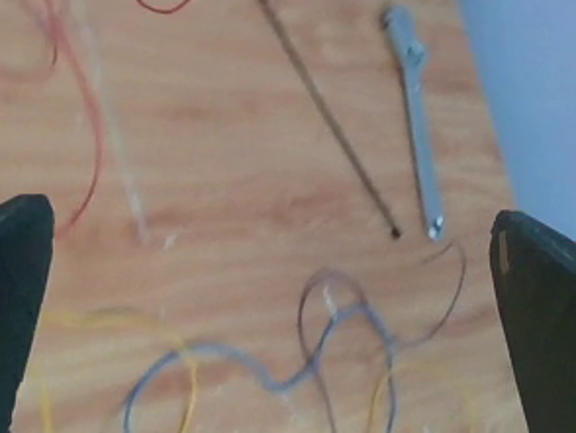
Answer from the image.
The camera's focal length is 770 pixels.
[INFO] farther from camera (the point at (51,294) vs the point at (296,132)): The point at (296,132)
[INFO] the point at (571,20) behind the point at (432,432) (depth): 259 mm
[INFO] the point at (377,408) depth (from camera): 608 mm
